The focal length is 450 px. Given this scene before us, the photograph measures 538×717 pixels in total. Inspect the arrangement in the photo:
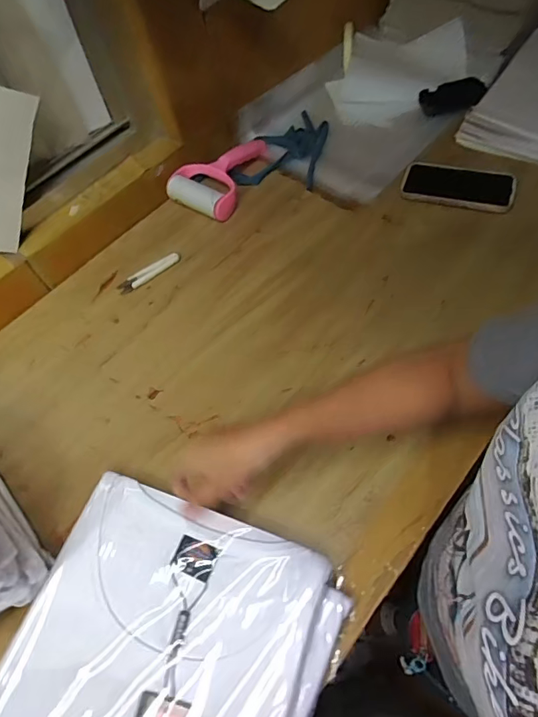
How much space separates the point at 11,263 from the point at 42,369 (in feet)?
0.543

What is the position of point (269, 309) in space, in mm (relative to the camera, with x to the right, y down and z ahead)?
(1, -69, 625)

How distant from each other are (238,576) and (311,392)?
0.730ft

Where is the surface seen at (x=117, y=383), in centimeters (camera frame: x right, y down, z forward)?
(-19.9, 3.3, 58.9)

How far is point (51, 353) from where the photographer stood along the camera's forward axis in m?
0.620

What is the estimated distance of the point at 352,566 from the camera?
1.460 feet

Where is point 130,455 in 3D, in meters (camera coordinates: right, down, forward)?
(-0.167, 0.116, 0.538)

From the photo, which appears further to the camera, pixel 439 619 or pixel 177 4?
pixel 177 4

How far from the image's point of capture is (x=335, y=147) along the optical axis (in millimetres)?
784

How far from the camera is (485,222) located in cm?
64.7

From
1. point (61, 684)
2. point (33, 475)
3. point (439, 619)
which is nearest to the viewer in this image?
point (61, 684)

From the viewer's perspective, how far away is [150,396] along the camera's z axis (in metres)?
0.572

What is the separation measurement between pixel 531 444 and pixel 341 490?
0.242m

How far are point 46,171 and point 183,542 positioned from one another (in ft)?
1.834

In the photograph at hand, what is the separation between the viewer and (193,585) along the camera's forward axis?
420 mm

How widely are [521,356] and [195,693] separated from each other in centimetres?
38.5

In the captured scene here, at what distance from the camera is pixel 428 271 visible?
61.9 cm

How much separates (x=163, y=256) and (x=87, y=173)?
17.7cm

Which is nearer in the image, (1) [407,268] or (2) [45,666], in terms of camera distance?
(2) [45,666]

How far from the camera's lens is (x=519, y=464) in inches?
11.03

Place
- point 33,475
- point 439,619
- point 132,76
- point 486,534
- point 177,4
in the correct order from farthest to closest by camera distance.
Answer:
point 132,76
point 177,4
point 33,475
point 439,619
point 486,534

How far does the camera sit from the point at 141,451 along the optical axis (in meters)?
0.537

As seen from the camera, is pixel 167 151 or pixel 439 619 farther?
pixel 167 151
